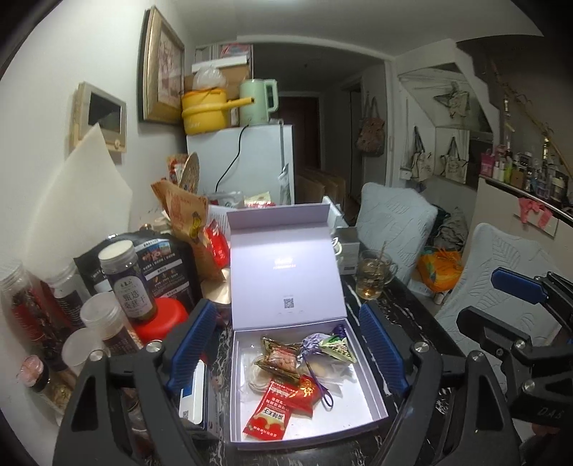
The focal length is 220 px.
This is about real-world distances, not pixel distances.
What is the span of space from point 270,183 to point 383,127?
5.024 ft

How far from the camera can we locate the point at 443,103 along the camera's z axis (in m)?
1.542

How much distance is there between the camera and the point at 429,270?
1305mm

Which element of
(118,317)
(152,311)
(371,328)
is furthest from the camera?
(152,311)

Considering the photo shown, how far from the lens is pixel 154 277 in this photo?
1.128 ft

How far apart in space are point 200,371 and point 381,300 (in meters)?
0.456

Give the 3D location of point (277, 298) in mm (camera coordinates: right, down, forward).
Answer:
(-15, 109, 417)

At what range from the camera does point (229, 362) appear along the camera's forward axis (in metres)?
0.378

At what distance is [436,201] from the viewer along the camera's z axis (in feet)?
6.506

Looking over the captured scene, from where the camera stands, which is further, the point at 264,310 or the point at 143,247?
the point at 264,310

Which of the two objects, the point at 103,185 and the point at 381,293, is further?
the point at 381,293

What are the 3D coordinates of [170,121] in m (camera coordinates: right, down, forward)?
(-0.504, -0.530, 0.765)

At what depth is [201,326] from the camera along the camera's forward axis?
3.62 inches

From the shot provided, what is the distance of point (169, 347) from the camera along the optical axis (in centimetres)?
7.1

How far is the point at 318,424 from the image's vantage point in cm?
25.5

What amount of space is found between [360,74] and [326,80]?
72.9 centimetres

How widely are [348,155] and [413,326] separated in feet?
10.095

